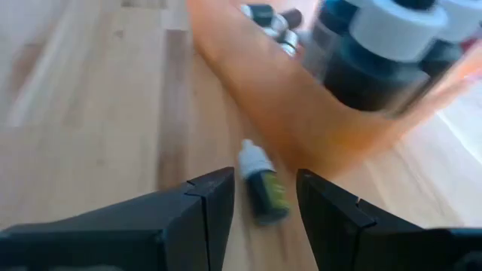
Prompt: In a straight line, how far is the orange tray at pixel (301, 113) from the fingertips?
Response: 4.2 centimetres

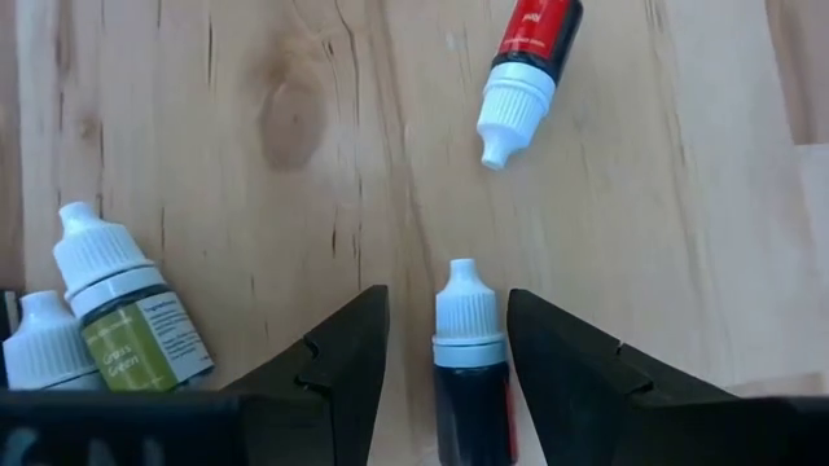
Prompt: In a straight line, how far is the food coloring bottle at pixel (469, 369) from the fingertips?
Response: 1.9 centimetres

